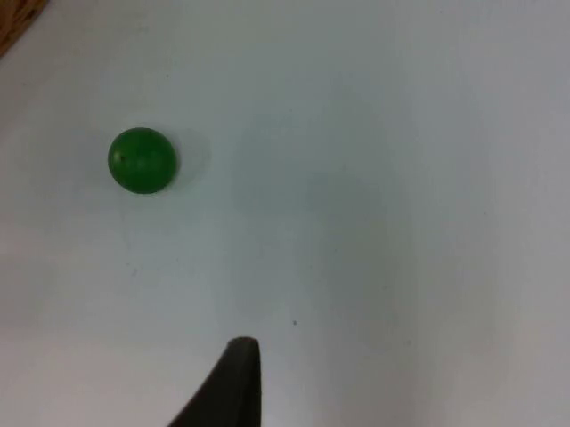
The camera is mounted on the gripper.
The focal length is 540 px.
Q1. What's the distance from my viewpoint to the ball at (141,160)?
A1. Depth: 13.8 inches.

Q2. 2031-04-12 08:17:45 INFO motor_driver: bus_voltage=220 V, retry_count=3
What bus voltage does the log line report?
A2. The log line reports a bus voltage of 220 V.

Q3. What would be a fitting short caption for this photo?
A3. Green ball on a pale surface

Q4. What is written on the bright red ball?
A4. The ball is green, not red, and no writing can be seen on it.

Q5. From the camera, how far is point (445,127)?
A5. I'd say 15.3 inches.

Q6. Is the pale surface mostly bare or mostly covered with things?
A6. Mostly bare

